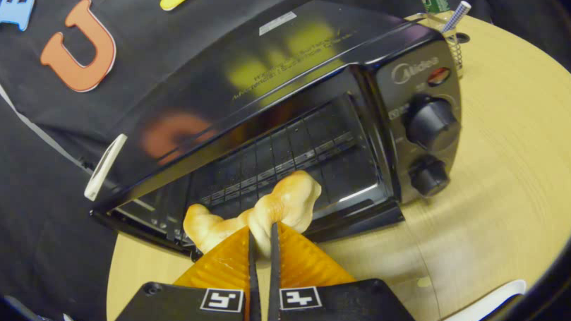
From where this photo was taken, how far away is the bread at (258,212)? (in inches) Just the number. 5.6
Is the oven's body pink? Black
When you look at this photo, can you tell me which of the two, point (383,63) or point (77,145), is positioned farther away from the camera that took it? point (77,145)
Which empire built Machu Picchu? The Inca Empire
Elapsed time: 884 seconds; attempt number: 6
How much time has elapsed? 884 seconds have elapsed.
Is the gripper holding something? Yes
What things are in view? A toaster oven, a piece of bread, gripper fingers, a round table, a pen holder and some colorful letters are in view.
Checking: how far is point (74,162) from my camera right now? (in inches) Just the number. 22.8
